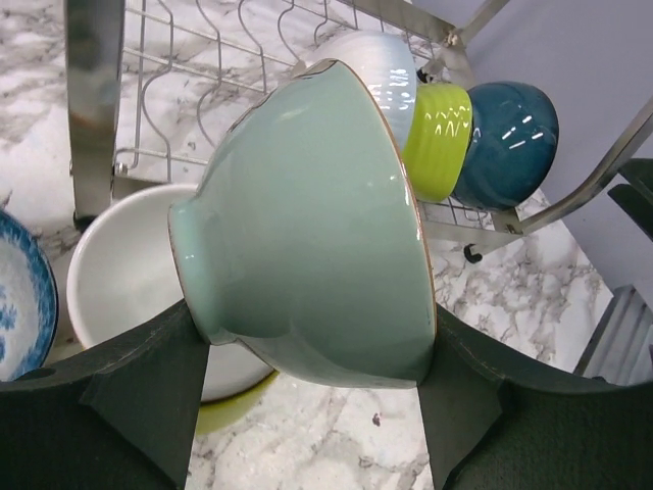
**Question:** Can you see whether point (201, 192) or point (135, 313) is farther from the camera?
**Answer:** point (135, 313)

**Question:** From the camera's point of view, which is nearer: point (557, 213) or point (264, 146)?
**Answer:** point (264, 146)

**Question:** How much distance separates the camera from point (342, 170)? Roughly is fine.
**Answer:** 0.10 meters

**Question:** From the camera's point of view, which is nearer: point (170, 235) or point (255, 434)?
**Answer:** point (170, 235)

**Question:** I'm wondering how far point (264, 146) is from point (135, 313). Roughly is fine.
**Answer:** 0.16 meters

